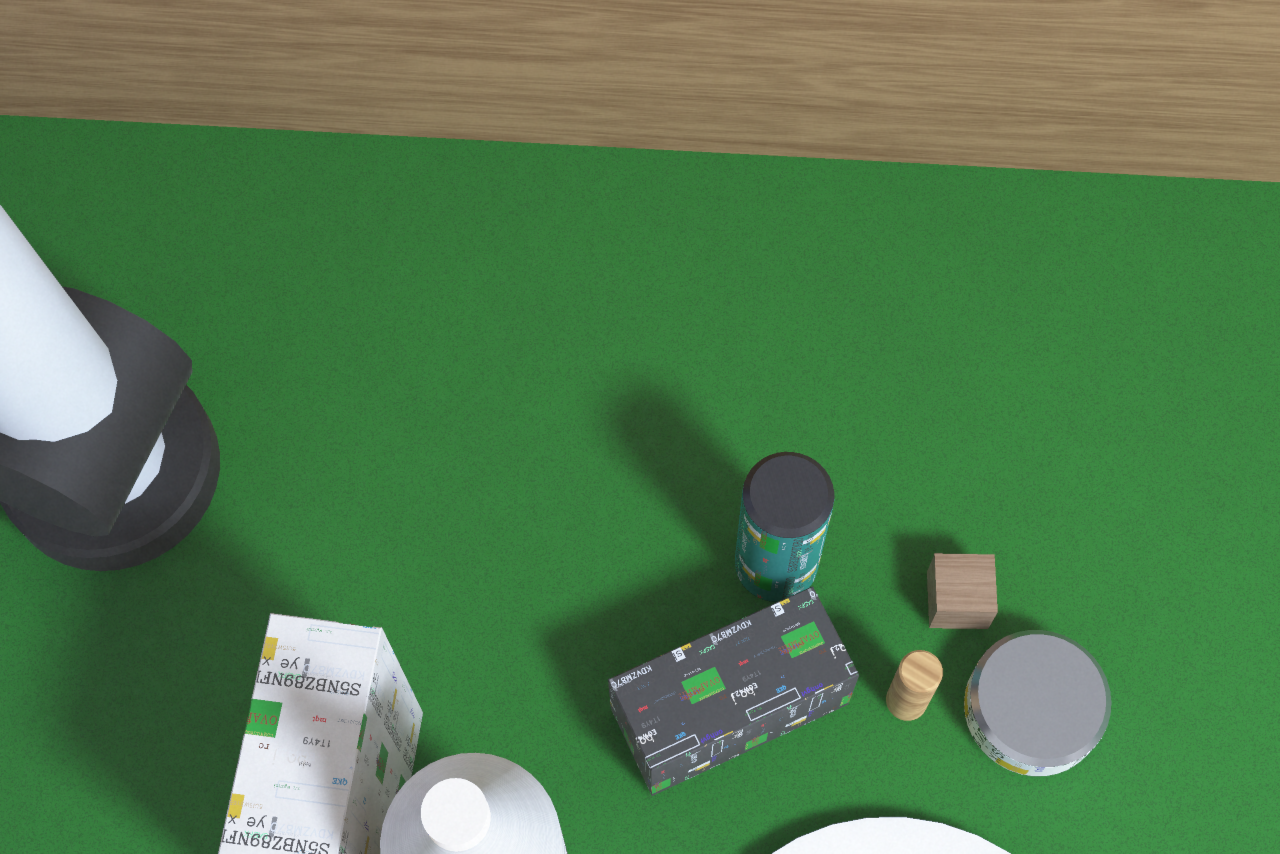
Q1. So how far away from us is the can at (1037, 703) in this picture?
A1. about 1.152 m

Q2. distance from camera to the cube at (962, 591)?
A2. about 1.177 m

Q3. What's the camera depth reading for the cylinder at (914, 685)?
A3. about 1.119 m

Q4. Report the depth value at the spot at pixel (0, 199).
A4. about 1.331 m

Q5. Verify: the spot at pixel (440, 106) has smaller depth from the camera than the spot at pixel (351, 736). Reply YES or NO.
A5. NO

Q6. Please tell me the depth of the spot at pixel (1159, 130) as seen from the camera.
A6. about 1.274 m

